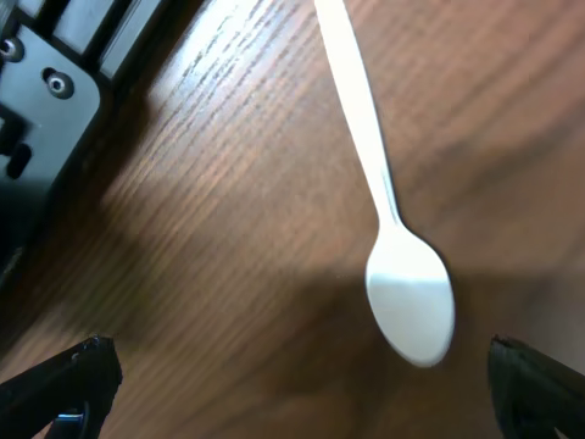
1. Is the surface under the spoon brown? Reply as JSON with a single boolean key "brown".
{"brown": true}
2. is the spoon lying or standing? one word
Lying
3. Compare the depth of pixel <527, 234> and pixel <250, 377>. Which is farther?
Pixel <250, 377>.
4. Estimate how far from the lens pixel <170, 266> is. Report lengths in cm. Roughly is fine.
20 cm.
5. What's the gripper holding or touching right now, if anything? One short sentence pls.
The gripper isn't holding or touching anything.
